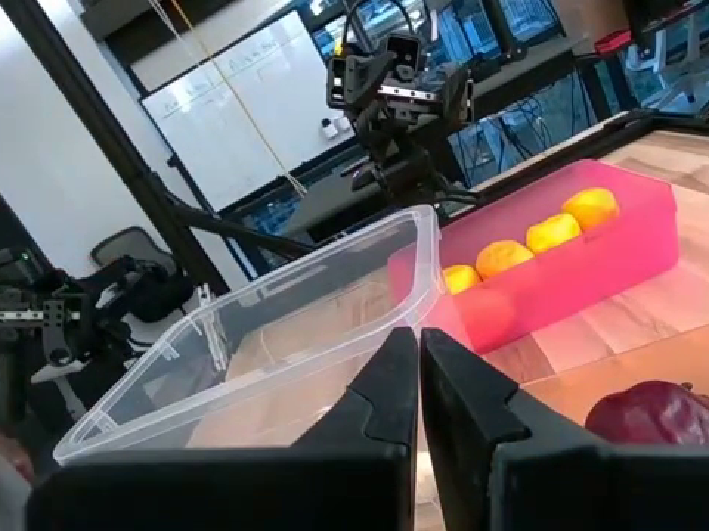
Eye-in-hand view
Say which is nearer to the lens: the point at [451, 177] or the point at [307, 385].
The point at [307, 385]
How far would I have to move to get from the point at [350, 62] to the point at [643, 146] in a straight line (m)?
~0.434 m
Pick the nearer of the point at [31, 74] and the point at [350, 62].
The point at [350, 62]
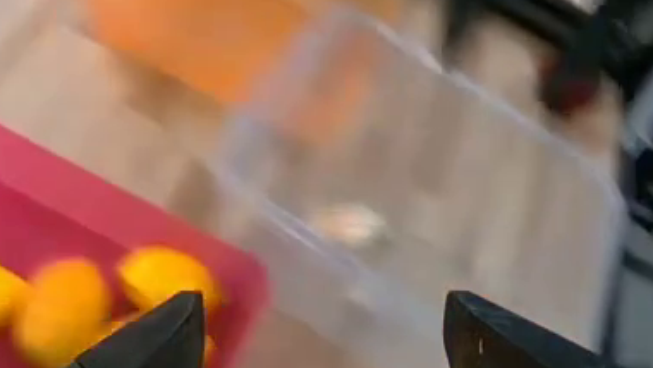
Say which is nearer to the lens: the point at [612, 270] or the point at [114, 109].
The point at [114, 109]
How far would I have to move to get from the point at [612, 270] to the point at [7, 298] in a straight line (m)?
~0.553 m
Pick the nearer of the point at [504, 324] and the point at [253, 145].
The point at [504, 324]
